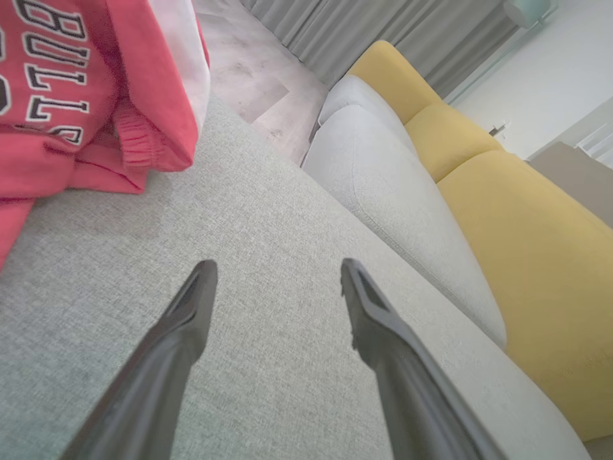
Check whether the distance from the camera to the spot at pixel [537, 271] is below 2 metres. yes
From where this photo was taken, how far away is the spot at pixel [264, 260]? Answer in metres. 0.217
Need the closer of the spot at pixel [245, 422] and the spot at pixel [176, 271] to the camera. spot at pixel [245, 422]
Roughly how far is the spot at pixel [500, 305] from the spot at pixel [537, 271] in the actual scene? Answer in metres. 0.133
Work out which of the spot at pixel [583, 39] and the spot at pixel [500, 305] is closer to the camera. spot at pixel [500, 305]
